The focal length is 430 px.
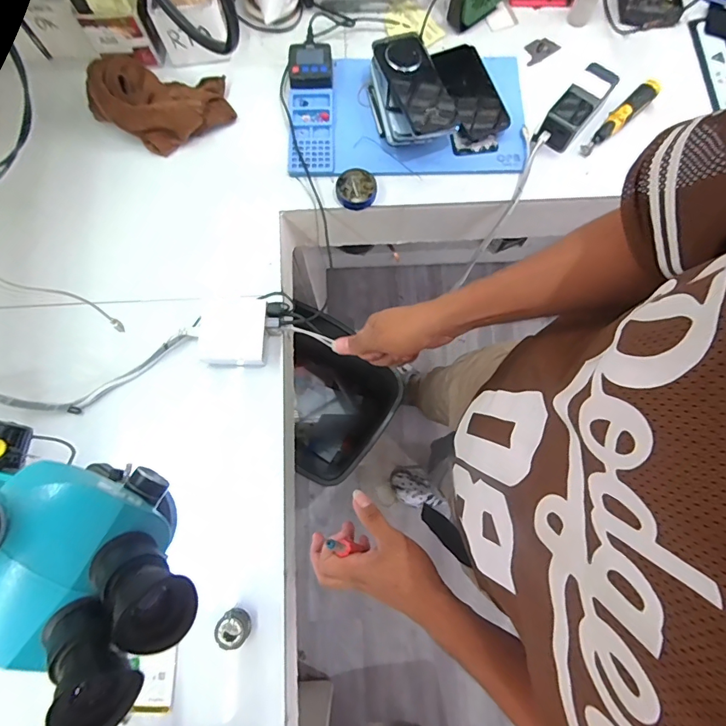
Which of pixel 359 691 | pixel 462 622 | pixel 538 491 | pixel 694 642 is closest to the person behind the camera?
pixel 694 642

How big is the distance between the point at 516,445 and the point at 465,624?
0.701 feet

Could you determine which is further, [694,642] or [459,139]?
[459,139]

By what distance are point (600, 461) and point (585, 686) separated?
0.107 m

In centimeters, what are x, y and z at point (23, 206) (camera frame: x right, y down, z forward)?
(-51.7, -23.8, 65.7)

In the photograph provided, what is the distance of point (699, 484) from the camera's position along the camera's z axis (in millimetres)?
165

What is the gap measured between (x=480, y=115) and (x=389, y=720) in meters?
1.536

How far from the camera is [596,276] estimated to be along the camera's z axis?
39.1 cm

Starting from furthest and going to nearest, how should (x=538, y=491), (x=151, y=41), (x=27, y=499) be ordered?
(x=151, y=41) → (x=27, y=499) → (x=538, y=491)

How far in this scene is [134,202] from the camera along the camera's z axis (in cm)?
68.4

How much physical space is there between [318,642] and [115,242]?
112.4 centimetres

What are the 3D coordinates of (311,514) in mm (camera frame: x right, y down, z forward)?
(-155, 456, 1297)

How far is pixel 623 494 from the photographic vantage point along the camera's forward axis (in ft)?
0.647

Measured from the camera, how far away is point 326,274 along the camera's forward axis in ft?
4.627

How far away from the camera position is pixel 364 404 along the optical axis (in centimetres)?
131.1

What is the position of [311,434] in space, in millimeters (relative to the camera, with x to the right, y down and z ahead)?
(-149, 208, 1247)

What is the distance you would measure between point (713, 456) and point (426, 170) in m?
0.615

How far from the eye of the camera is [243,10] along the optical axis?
716mm

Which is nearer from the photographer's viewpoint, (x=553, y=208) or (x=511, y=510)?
(x=511, y=510)

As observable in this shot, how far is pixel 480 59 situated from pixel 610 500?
75.3cm

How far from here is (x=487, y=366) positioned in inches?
25.20

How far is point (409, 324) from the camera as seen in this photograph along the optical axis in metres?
0.471

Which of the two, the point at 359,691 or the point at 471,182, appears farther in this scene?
the point at 359,691
